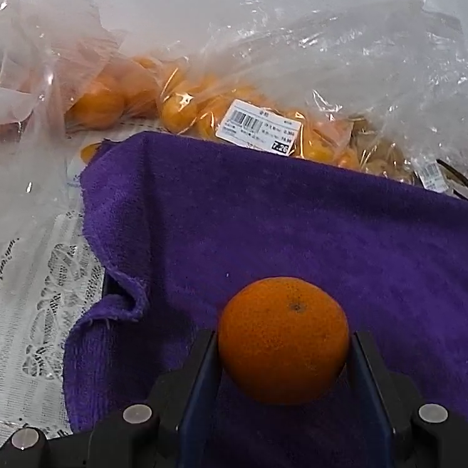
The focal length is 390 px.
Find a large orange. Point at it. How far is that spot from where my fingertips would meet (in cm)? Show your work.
Where the fingertips would meet: at (282, 343), depth ≈ 13.1 cm
Large orange: at (281, 332), depth ≈ 10.6 cm
Forward = object depth - fingertip depth = 10.6 - 13.1 = -2.5 cm
Right of the fingertips ≈ 0.0 cm
Down from the fingertips ≈ -1.0 cm
Straight-line distance = sqrt(forward^2 + right^2 + down^2) = sqrt((-2.5)^2 + 0.0^2 + (-1.0)^2) = 2.7 cm
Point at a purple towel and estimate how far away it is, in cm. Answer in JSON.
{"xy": [455, 292], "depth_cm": 25.0}
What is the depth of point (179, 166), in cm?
20.7
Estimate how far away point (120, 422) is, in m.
0.072
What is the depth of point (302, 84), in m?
0.316
